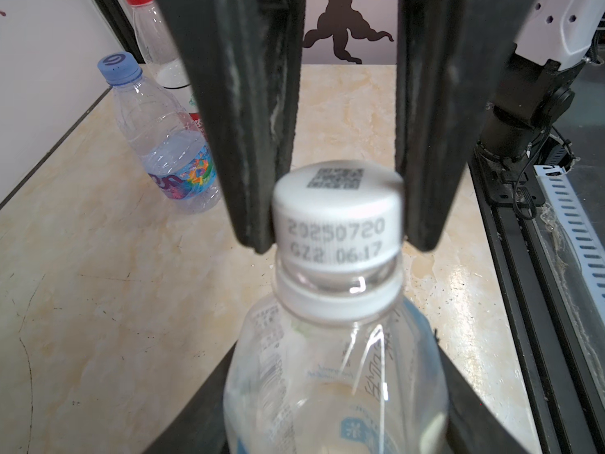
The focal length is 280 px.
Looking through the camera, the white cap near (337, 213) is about 0.05 m away.
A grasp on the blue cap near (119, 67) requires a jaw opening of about 0.03 m.
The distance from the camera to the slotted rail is 0.32 m.
